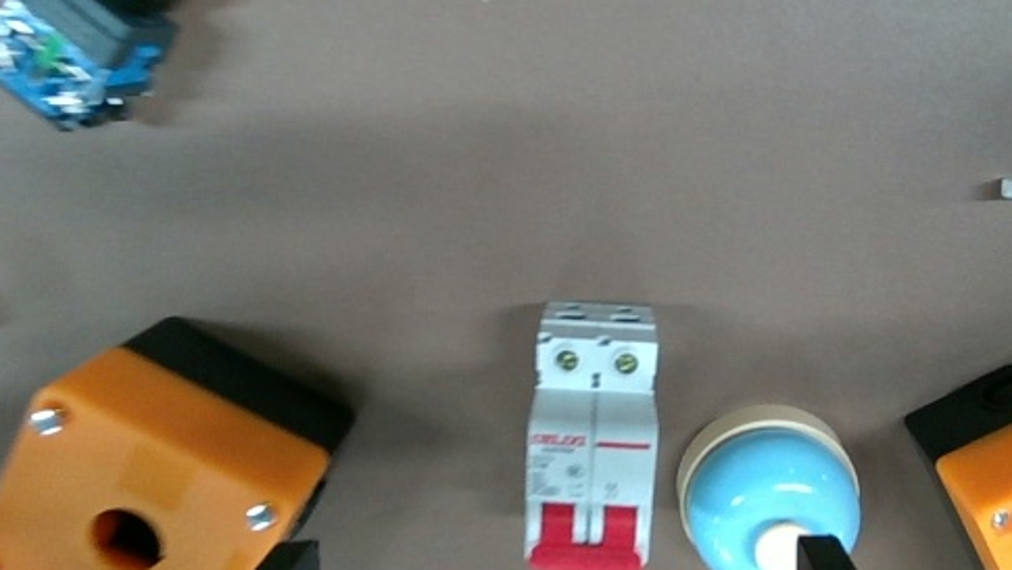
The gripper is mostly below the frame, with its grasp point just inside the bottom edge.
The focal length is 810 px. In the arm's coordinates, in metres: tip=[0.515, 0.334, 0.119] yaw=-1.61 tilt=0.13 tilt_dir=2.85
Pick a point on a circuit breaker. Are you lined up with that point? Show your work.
Circuit breaker: pixel (591, 435)
Spot straight below the gripper: (577, 422)
Offset right in the image ≈ 0.004 m
Offset up in the image ≈ -0.003 m
Image right, in the arm's axes = (cos(yaw), sin(yaw)) = (cos(-1.61), sin(-1.61)) = (-0.039, -0.999)
Image up, in the arm's axes = (-sin(yaw), cos(yaw)) = (0.999, -0.039)
Move = offset right × image right + offset up × image up = 0.004 × (-0.039, -0.999) + (-0.003) × (0.999, -0.039) = (-0.003, -0.004) m
Target = tip + move = (0.515, 0.334) + (-0.003, -0.004) = (0.512, 0.330) m
Length of the move = √((-0.003)² + (-0.004)²) = 0.005 m
Lined up (within 0.02 m)? 0.005 < 0.02, so yes
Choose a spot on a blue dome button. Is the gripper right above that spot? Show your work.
Blue dome button: pixel (768, 502)
Spot straight below the gripper: (577, 422)
Offset right in the image ≈ 0.059 m
Offset up in the image ≈ -0.041 m
Image right, in the arm's axes = (cos(yaw), sin(yaw)) = (cos(-1.61), sin(-1.61)) = (-0.039, -0.999)
Image up, in the arm's axes = (-sin(yaw), cos(yaw)) = (0.999, -0.039)
Move = offset right × image right + offset up × image up = 0.059 × (-0.039, -0.999) + (-0.041) × (0.999, -0.039) = (-0.043, -0.057) m
Target = tip + move = (0.515, 0.334) + (-0.043, -0.057) = (0.472, 0.277) m
Length of the move = √((-0.043)² + (-0.057)²) = 0.071 m
Lined up (within 0.02 m)? 0.071 ≥ 0.02, so no
